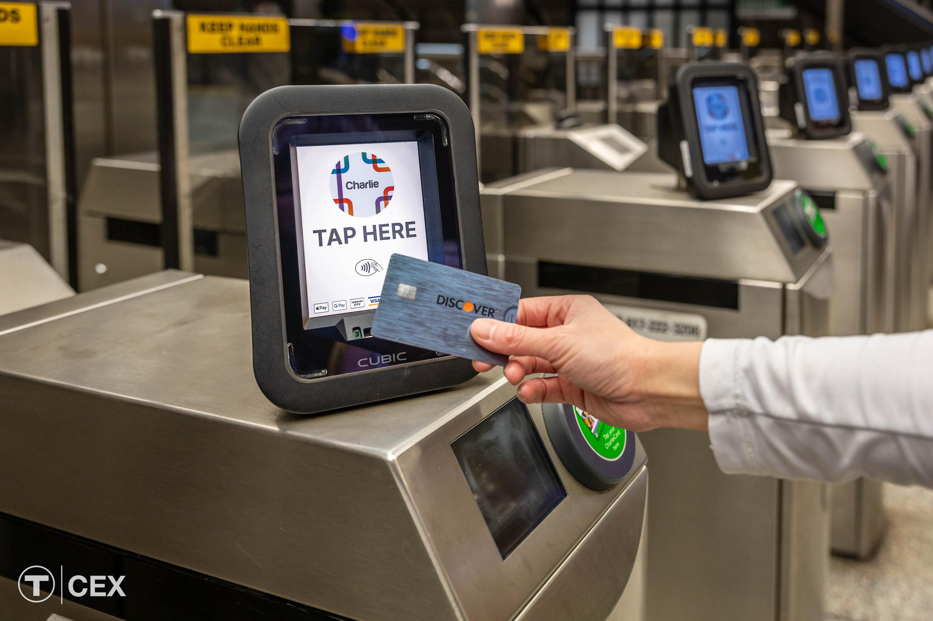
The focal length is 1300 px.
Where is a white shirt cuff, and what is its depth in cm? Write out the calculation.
Location: (728, 406)
Edge pixels: (717, 339), (738, 472)
Size in the image = √((738 − 717)² + (472 − 339)²) = 135 px
Real size ≈ 9.1 cm
Depth = focal length × real size / size in the image = 1300 × 9.1 / 135 = 87.6 cm
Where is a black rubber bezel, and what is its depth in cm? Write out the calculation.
Location: (270, 247)
Edge pixels: (320, 409), (362, 87)
Size in the image = √((362 − 320)² + (409 − 87)²) = 325 px
Real size ≈ 21.3 cm
Depth = focal length × real size / size in the image = 1300 × 21.3 / 325 = 85.2 cm
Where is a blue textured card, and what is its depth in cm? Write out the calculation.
Location: (440, 306)
Edge pixels: (379, 300), (513, 316)
Size in the image = √((513 − 379)² + (316 − 300)²) = 135 px
Real size ≈ 8.7 cm
Depth = focal length × real size / size in the image = 1300 × 8.7 / 135 = 83.8 cm
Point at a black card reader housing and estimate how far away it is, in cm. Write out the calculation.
Location: (278, 241)
Edge pixels: (323, 409), (370, 87)
Size in the image = √((370 − 323)² + (409 − 87)²) = 325 px
Real size ≈ 21.6 cm
Depth = focal length × real size / size in the image = 1300 × 21.6 / 325 = 86.4 cm
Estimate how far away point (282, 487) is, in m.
0.833
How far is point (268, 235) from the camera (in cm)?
83.9
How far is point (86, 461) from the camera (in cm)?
89.8
